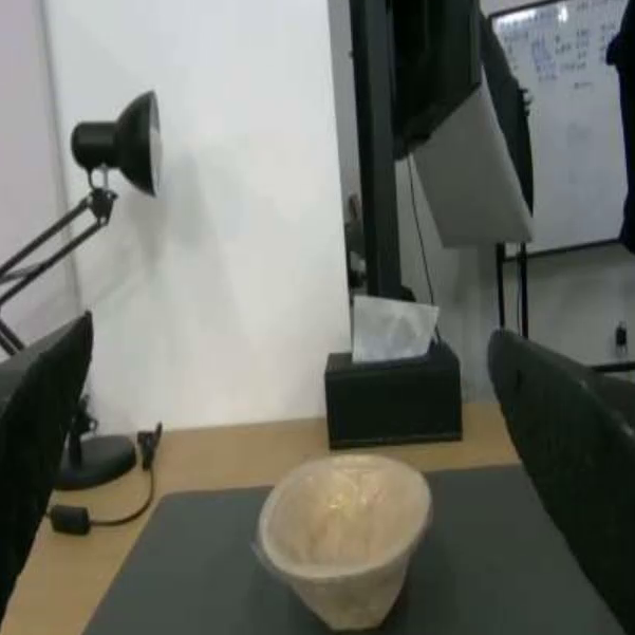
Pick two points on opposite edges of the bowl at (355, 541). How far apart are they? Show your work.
Physical size ≈ 14.4 cm
Edge pixels: (264, 504), (409, 563)
Apparent size = √((409 − 264)² + (563 − 504)²) = 157 px
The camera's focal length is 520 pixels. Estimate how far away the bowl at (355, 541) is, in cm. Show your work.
Depth = focal length × physical size / apparent size = 520 × 14.4 / 157 = 47.7 cm
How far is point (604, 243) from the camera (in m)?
2.64
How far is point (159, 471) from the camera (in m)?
0.83
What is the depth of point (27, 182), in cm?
99.4
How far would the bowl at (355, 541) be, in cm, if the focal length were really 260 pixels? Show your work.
Depth = focal length × physical size / apparent size = 260 × 14.4 / 157 = 23.8 cm
